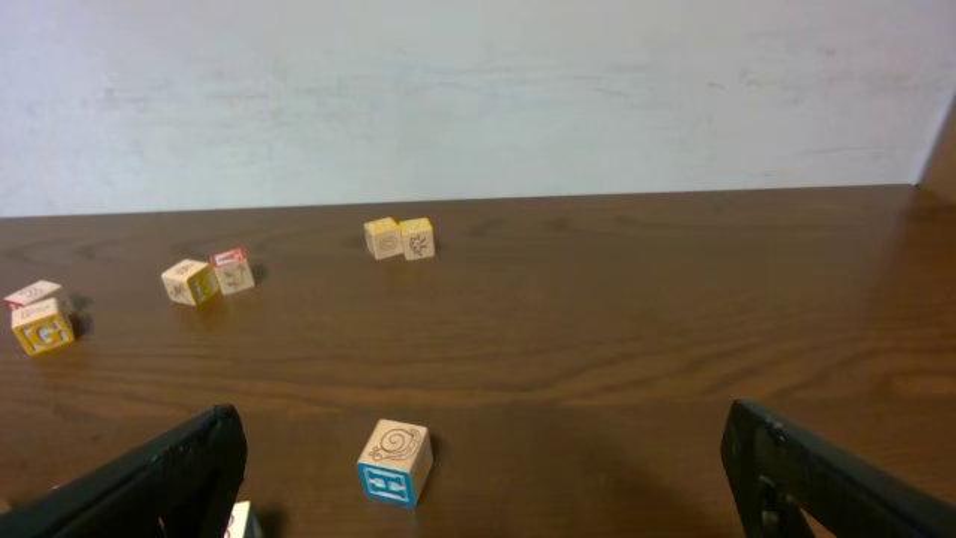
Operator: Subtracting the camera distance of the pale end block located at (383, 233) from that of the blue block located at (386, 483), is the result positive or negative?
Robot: negative
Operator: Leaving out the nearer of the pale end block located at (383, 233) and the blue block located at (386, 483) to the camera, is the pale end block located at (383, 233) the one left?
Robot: yes
